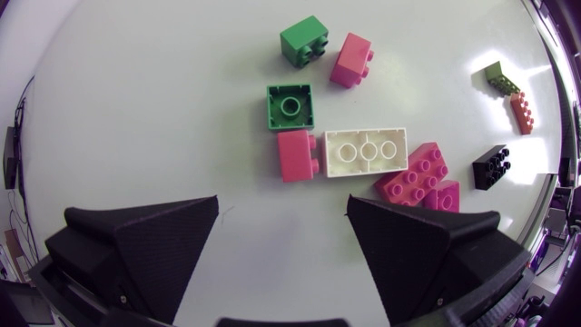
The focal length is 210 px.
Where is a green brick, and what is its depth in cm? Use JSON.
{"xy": [289, 100], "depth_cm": 14.2}
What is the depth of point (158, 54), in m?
0.170
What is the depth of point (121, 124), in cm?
17.0
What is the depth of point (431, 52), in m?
0.155
